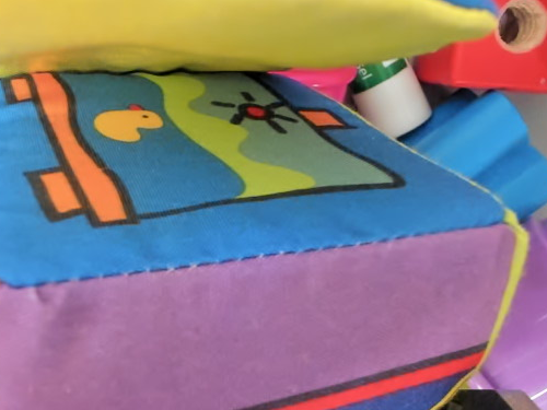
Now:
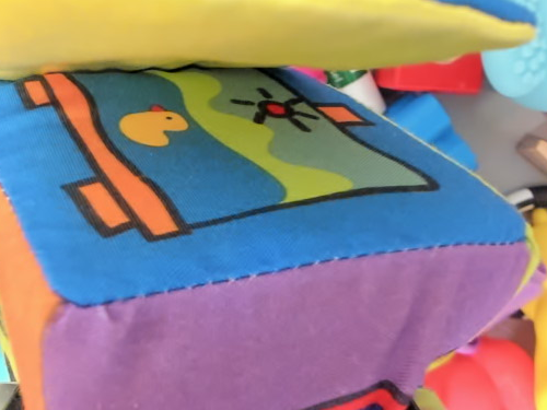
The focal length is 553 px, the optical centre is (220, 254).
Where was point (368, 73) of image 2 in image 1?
[408, 67]
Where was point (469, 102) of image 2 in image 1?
[535, 104]
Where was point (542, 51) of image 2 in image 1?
out of view
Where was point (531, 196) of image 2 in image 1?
out of view
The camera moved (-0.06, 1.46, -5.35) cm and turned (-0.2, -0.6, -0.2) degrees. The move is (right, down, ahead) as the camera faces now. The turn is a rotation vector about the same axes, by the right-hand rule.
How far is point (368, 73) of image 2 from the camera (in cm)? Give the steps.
Match in image 1: (408, 67)
Lens distortion: small
Corrected for the turn = (408, 67) rotated by (0.2, 0.6, 0.2) degrees = (415, 65)
Shift in x = 415 − 368 = 47 px
Pixels from centre = 415 − 220 = 195 px
Depth = (focal length × move right − pixels from centre × move ahead) ÷ shift = (553 × (-0.06) − 195 × (-5.35)) ÷ 47 = (-33.18 − (-1043.25)) ÷ 47 = 1010.07 ÷ 47 = 21.5 cm
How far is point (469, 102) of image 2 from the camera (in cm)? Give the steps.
Match in image 1: (535, 104)
Lens distortion: small
Corrected for the turn = (535, 104) rotated by (0.2, 0.6, 0.2) degrees = (544, 102)
Shift in x = 544 − 469 = 75 px
Pixels from centre = 544 − 220 = 324 px
Depth = (focal length × move right − pixels from centre × move ahead) ÷ shift = (553 × (-0.06) − 324 × (-5.35)) ÷ 75 = (-33.18 − (-1733.4)) ÷ 75 = 1700.22 ÷ 75 = 22.7 cm
